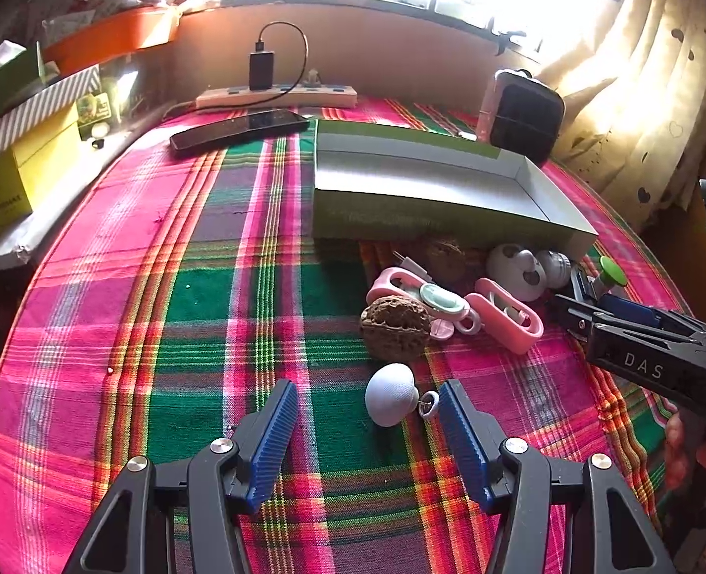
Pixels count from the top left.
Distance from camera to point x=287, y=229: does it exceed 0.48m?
no

